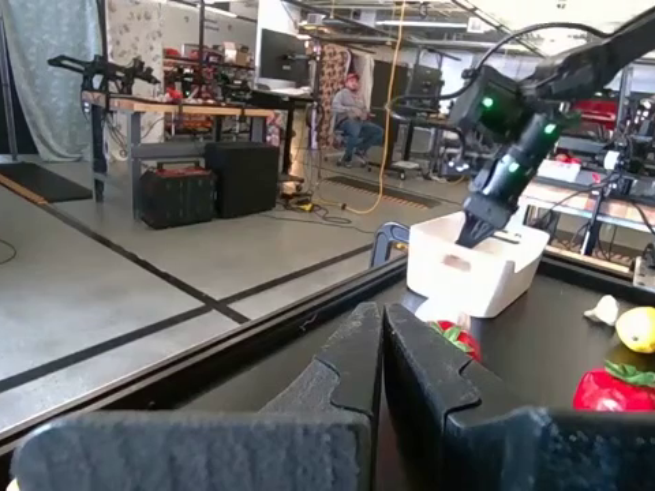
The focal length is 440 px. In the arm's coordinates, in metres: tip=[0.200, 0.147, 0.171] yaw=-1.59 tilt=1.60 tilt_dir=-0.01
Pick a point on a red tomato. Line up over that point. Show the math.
Red tomato: pixel (618, 388)
Spot straight below the gripper: below the image
Gap right in the image ≈ 0.208 m
Gap up in the image ≈ 0.181 m
Image right, in the arm's axes = (cos(yaw), sin(yaw)) = (cos(-1.59), sin(-1.59)) = (-0.019, -1.000)
Image up, in the arm's axes = (-sin(yaw), cos(yaw)) = (1.000, -0.019)
Move = gap right × image right + gap up × image up = 0.208 × (-0.019, -1.000) + 0.181 × (1.000, -0.019) = (0.177, -0.211) m
Goal = tip + move = (0.200, 0.147) + (0.177, -0.211) = (0.377, -0.064) m
Length of the move = √(0.177² + (-0.211)²) = 0.275 m
Lined up before moving (within 0.02 m)? 0.275 ≥ 0.02, so no
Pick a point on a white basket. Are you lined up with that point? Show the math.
White basket: pixel (479, 277)
Spot straight below the gripper: below the image
Gap right in the image ≈ 0.162 m
Gap up in the image ≈ 0.392 m
Image right, in the arm's axes = (cos(yaw), sin(yaw)) = (cos(-1.59), sin(-1.59)) = (-0.019, -1.000)
Image up, in the arm's axes = (-sin(yaw), cos(yaw)) = (1.000, -0.019)
Move = gap right × image right + gap up × image up = 0.162 × (-0.019, -1.000) + 0.392 × (1.000, -0.019) = (0.389, -0.169) m
Goal = tip + move = (0.200, 0.147) + (0.389, -0.169) = (0.589, -0.022) m
Length of the move = √(0.389² + (-0.169)²) = 0.424 m
Lined up (within 0.02 m)? 0.424 ≥ 0.02, so no
